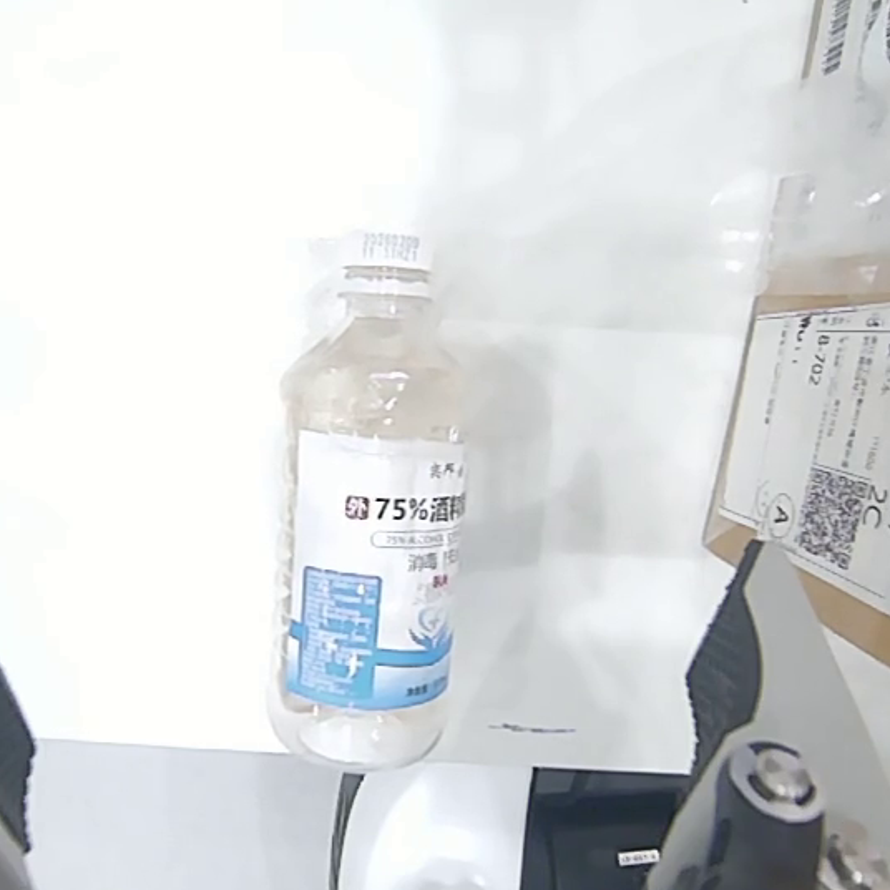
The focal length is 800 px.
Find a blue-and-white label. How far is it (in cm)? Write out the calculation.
Position in the image: (376, 518)
Opposite edges: (366, 707), (383, 442)
Span in the image = sqrt((383 - 366)^2 + (707 - 442)^2) = 266 px
Actual span: about 8.7 cm
Depth = focal length * actual span / span in the image = 800 * 8.7 / 266 = 26.2 cm
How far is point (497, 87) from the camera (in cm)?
27.6
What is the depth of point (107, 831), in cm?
105.0
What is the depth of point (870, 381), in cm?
21.2
